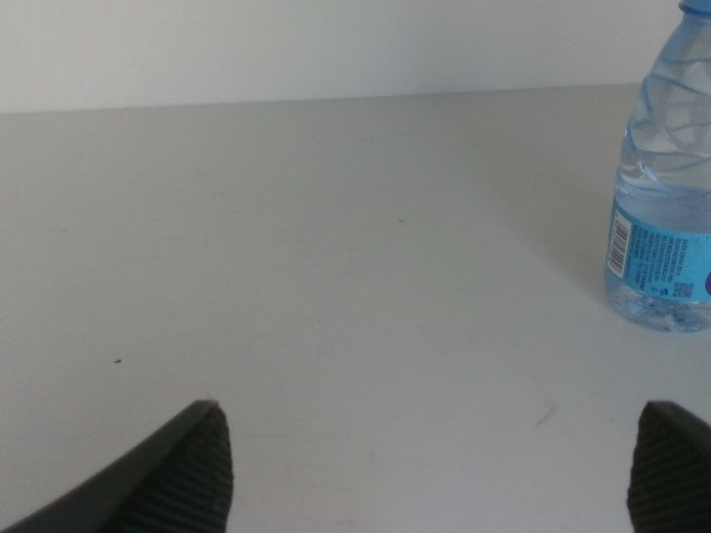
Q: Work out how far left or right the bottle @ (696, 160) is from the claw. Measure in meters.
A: 0.118 meters right.
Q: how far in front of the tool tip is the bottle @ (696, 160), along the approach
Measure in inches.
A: 7.1 inches.
